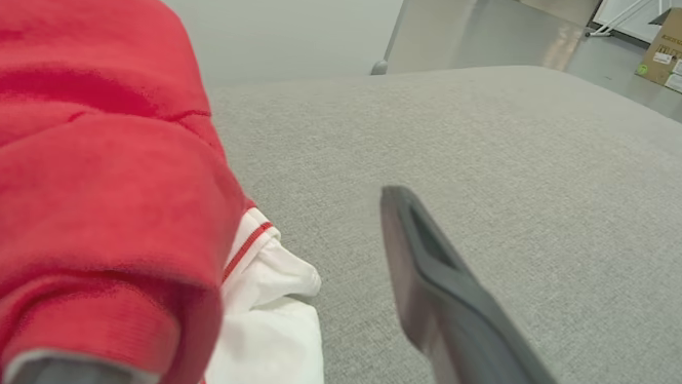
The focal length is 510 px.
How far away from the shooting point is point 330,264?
0.992 feet

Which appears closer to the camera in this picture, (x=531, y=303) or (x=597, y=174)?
(x=531, y=303)

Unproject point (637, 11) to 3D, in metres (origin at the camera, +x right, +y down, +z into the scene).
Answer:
(1.839, -1.133, 3.355)

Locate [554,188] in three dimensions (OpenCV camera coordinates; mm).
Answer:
(185, -4, 477)

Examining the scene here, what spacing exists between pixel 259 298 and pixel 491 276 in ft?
0.542

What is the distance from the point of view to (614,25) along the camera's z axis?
346.1cm

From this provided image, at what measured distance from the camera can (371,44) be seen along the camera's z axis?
102.6 centimetres

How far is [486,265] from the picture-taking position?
13.80 inches

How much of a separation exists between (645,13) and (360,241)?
3.707 m

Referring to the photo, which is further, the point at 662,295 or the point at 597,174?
the point at 597,174

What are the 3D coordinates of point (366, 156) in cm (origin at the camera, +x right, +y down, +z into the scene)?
(2.0, -2.9, 42.1)

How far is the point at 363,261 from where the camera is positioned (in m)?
0.313

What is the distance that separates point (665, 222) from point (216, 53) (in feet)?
2.010

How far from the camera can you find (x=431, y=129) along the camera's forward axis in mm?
501

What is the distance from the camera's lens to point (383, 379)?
0.829ft

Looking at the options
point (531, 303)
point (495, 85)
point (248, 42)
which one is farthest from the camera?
point (248, 42)

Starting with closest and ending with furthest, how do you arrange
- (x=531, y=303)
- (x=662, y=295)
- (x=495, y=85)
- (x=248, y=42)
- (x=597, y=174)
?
1. (x=531, y=303)
2. (x=662, y=295)
3. (x=597, y=174)
4. (x=495, y=85)
5. (x=248, y=42)

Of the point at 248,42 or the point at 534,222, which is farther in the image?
the point at 248,42

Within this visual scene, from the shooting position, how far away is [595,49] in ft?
10.259

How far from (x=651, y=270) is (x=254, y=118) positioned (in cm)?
33.0

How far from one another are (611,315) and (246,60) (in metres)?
0.649

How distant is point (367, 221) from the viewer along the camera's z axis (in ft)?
1.141

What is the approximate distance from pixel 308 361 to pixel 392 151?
24.1cm
